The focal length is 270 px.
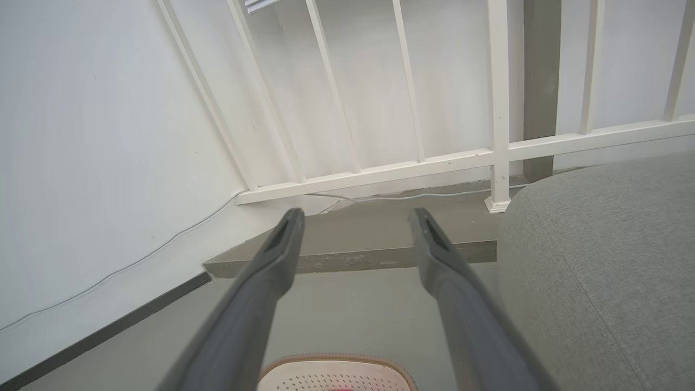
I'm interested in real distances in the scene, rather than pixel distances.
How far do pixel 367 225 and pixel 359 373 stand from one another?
50.1 cm

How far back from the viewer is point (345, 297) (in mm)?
729

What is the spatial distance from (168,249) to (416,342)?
0.820 metres

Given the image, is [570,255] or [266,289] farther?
[570,255]

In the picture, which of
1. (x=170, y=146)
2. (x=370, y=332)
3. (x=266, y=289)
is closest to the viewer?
(x=266, y=289)

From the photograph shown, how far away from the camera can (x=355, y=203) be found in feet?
3.416

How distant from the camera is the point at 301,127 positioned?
3.289 ft

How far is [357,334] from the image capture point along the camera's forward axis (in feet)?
2.040

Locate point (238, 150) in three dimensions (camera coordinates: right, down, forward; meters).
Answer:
(-0.354, -0.144, 0.858)

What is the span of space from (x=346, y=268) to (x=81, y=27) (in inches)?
37.56

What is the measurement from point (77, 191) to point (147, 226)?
0.198 meters

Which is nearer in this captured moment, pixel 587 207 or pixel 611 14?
pixel 587 207

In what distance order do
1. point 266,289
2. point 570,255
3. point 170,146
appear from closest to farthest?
point 266,289, point 570,255, point 170,146

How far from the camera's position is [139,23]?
0.688 meters

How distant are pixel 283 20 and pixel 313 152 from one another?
1.489 ft

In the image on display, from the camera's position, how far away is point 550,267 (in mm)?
291

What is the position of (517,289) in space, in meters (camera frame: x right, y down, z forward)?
(0.238, 0.132, 0.368)

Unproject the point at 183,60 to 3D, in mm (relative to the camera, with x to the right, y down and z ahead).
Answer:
(-481, -397, 760)

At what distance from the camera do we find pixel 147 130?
0.762 m

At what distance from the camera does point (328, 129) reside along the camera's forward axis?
0.999 meters

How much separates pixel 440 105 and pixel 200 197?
2.852 ft

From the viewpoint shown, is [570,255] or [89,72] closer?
[570,255]

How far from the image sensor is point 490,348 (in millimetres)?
57
